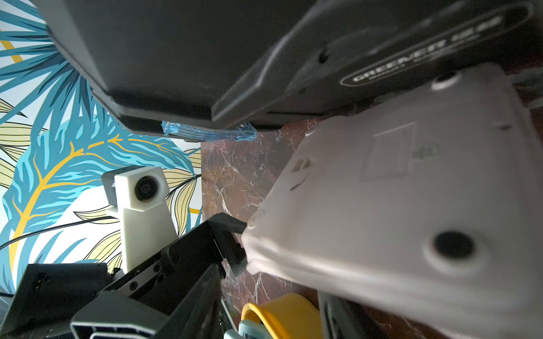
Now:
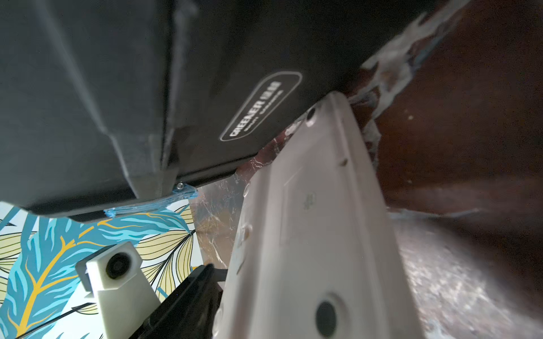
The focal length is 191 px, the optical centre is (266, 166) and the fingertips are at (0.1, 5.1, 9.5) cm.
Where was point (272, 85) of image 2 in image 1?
[491, 21]
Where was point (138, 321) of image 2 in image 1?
[155, 247]
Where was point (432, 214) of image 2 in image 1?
out of view
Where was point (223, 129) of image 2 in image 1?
[362, 68]
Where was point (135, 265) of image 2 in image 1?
[162, 193]
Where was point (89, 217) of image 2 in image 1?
[136, 124]
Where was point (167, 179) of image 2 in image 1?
[266, 108]
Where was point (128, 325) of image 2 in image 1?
[145, 249]
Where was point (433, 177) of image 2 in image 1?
out of view
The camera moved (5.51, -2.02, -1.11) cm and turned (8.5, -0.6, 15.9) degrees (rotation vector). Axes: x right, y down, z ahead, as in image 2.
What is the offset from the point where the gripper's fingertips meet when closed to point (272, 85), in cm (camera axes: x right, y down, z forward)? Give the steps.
Same point in image 1: (491, 21)
Lens distortion: small
With the camera's turn undone = (491, 21) rotated by (-8.5, 0.6, -15.9) degrees = (430, 12)
Disparity in x = 430 - 272 = 158 px
Pixels from centre = 430 - 266 = 164 px
Depth = (focal length * move right - pixels from centre * move ahead) / disparity = (191 * 5.51 - 164 * (-1.11)) / 158 = (1052.41 - (-182.04)) / 158 = 1234.45 / 158 = 7.8 cm
Right of the camera ≈ 0.2 cm
Down from the camera ≈ -3.1 cm
From the fingertips = (right, down, depth) - fingertips = (0.2, -3.1, 7.8) - (0.1, 5.1, 9.5) = (0.1, -8.2, -1.7) cm
Is that point where the fingertips would close? no
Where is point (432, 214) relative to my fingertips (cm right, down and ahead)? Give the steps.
Same point in image 1: out of view, so can't triangulate
Estimated depth ≈ 9.0 cm
Right of the camera ≈ 7.8 cm
Down from the camera ≈ 2.1 cm
From the fingertips = (right, down, depth) - fingertips = (7.8, 2.1, 9.0) - (0.1, 5.1, 9.5) = (7.7, -3.0, -0.5) cm
Is that point where the fingertips would close? no
